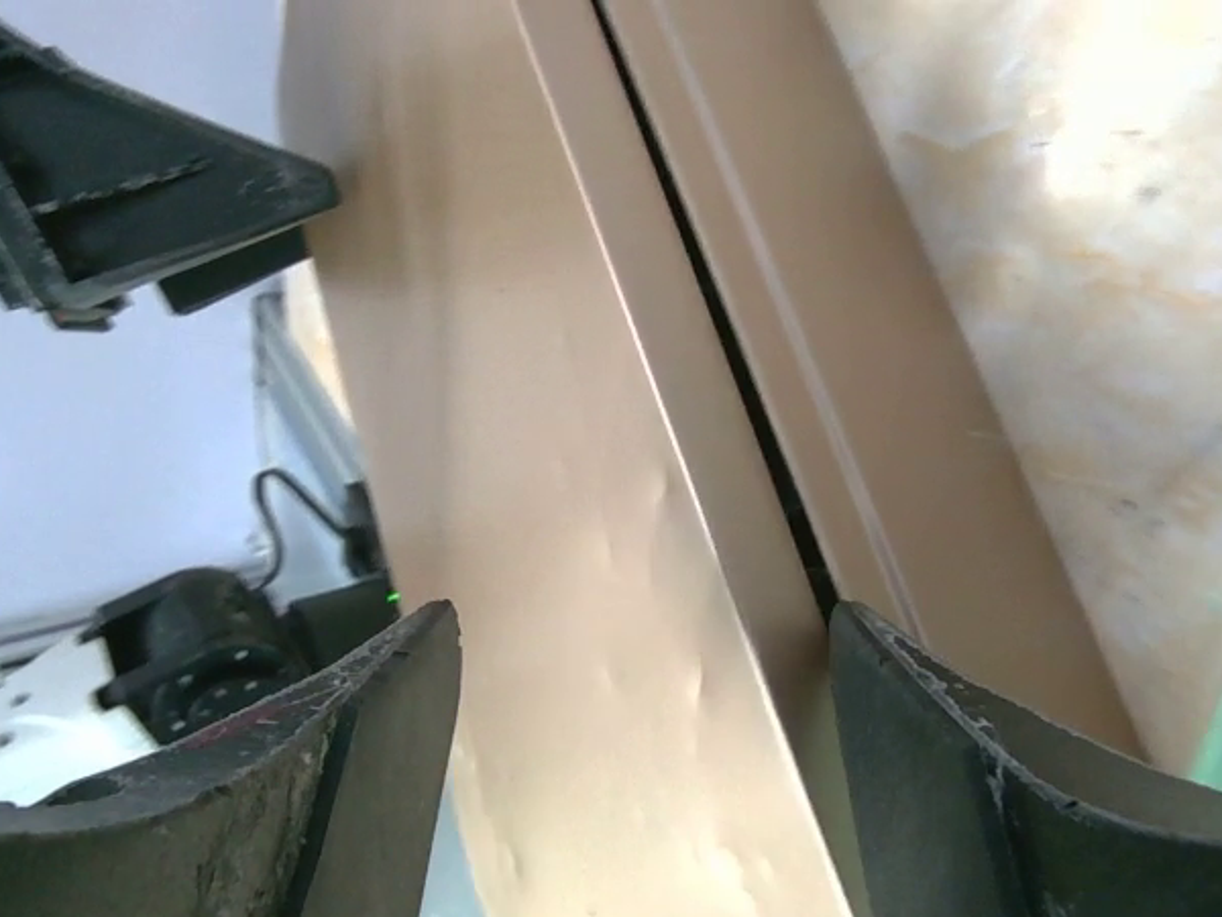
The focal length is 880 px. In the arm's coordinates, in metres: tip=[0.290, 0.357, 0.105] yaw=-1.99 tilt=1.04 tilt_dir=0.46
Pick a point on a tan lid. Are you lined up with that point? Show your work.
Tan lid: at (622, 614)
Spot straight below the gripper: (680, 606)
Error right in the image ~ -0.021 m
Error up in the image ~ -0.009 m
Image right, in the arm's axes = (cos(yaw), sin(yaw)) = (cos(-1.99), sin(-1.99)) = (-0.407, -0.913)
Image up, in the arm's axes = (-sin(yaw), cos(yaw)) = (0.913, -0.407)
Move = error right * image right + error up * image up = -0.021 * (-0.407, -0.913) + (-0.009) * (0.913, -0.407) = (0.000, 0.023) m
Target = tip + move = (0.290, 0.357) + (0.000, 0.023) = (0.290, 0.380) m
Length of the move = sqrt(0.000**2 + 0.023**2) = 0.023 m
Lined up (within 0.02 m)? 0.023 >= 0.02, so no
